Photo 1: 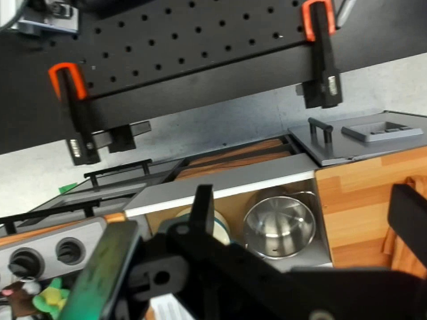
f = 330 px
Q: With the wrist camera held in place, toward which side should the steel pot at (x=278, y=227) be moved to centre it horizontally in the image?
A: left
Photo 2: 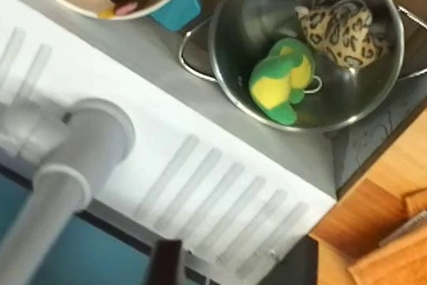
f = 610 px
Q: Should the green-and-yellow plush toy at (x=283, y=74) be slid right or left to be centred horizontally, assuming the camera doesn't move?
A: left
